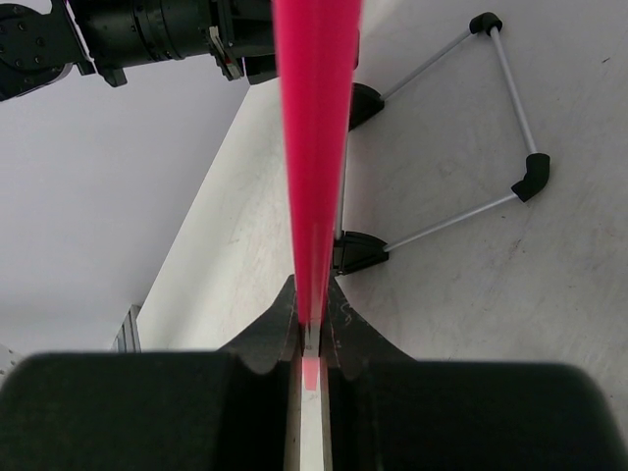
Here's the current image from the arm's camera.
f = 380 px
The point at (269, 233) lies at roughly 41.8cm from the camera.
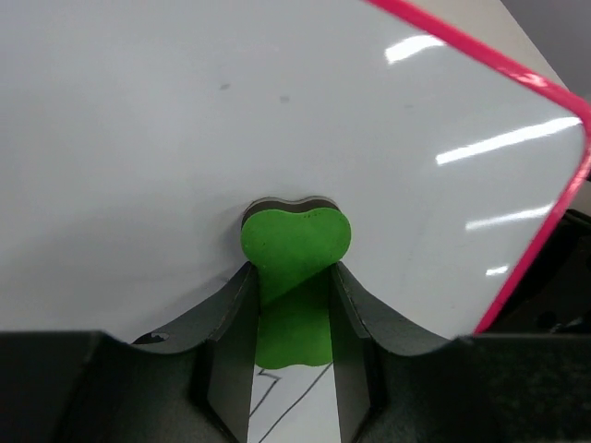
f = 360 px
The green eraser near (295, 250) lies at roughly 13.3cm from the camera.
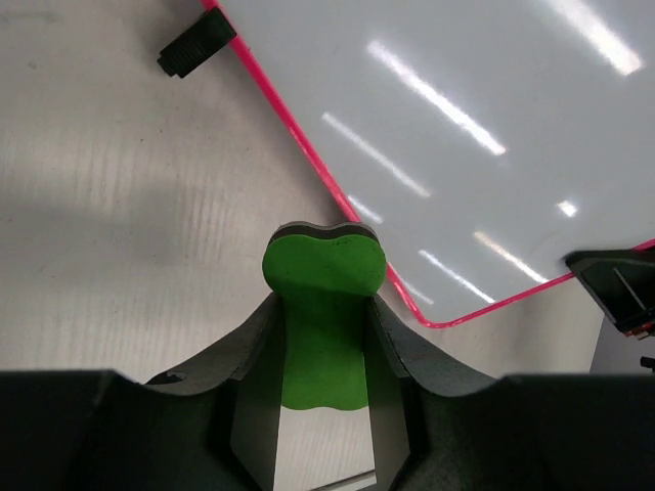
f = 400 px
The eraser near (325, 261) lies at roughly 12.6cm from the camera.
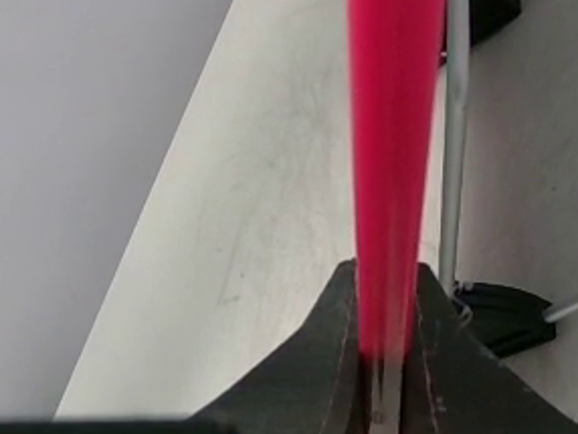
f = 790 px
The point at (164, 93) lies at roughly 75.9cm from the camera.
